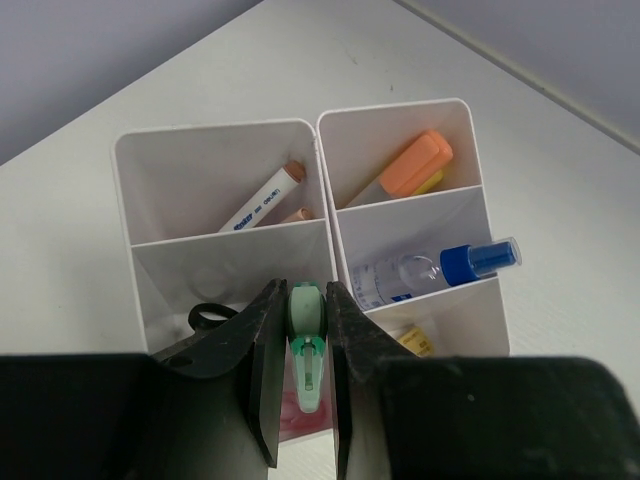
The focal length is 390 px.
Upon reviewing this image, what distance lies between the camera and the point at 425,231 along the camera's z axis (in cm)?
24.6

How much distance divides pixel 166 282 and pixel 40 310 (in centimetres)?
11.4

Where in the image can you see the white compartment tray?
(225,232)

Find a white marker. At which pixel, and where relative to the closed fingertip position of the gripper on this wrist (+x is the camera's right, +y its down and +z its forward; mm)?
[262, 200], offset (-28, -42, 71)

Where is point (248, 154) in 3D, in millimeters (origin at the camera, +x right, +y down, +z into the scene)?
(-39, -48, 205)

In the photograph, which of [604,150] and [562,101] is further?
[562,101]

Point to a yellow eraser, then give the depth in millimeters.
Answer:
[412, 340], 284 millimeters

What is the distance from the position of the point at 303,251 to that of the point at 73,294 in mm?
172

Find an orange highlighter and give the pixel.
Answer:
(415, 162)

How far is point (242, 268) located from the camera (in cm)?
22.3

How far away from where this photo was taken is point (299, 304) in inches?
5.00

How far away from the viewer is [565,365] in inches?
1.36

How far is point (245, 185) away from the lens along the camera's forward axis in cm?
22.6

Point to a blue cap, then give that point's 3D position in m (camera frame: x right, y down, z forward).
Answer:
(459, 265), at (0.078, 0.011, 0.223)

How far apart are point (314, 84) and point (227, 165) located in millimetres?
228

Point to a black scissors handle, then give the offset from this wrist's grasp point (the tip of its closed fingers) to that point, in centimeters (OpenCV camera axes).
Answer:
(205,315), offset (-7.1, 2.9, 10.6)

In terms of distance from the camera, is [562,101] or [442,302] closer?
[442,302]

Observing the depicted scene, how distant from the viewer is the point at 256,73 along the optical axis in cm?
38.9

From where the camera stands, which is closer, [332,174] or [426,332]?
[332,174]

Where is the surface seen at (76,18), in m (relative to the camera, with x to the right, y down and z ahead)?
(-0.193, -0.178, 0.304)

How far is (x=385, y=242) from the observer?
24.4 centimetres

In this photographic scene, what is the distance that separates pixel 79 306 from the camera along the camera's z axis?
264mm

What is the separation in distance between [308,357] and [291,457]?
157 mm
